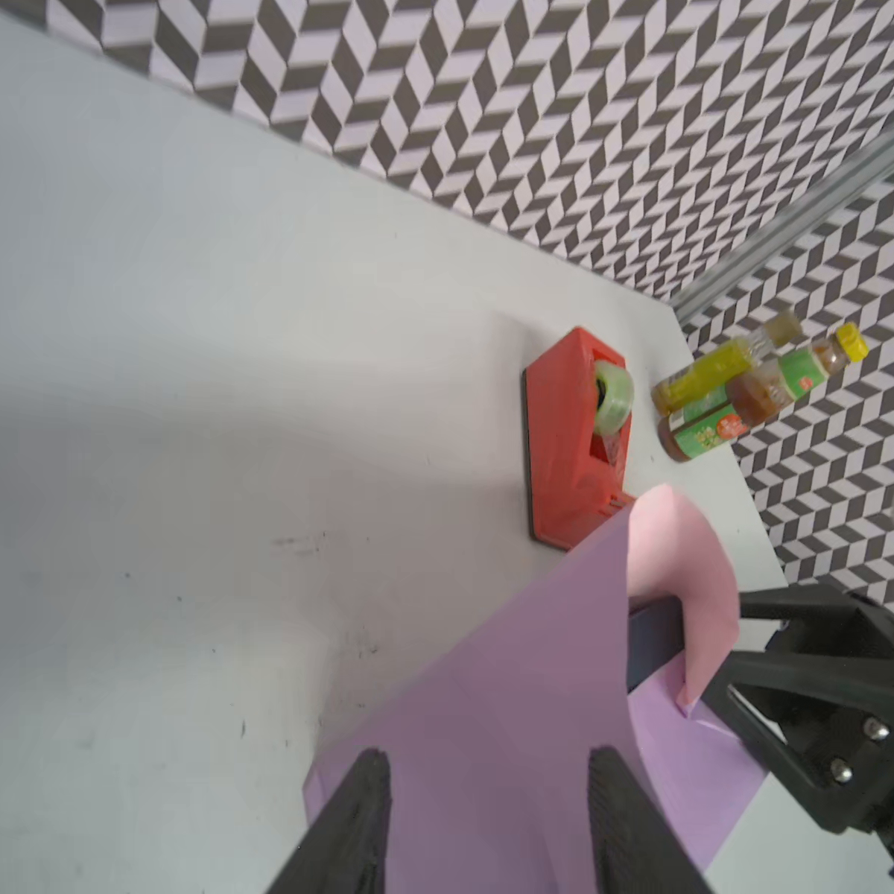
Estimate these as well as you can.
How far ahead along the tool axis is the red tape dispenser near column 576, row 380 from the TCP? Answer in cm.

30.5 cm forward.

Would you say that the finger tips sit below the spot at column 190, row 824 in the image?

No.

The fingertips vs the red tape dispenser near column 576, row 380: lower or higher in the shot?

In the shot, the fingertips appear lower than the red tape dispenser near column 576, row 380.

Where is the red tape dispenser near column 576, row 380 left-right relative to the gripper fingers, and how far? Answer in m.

It's 0.085 m to the right.

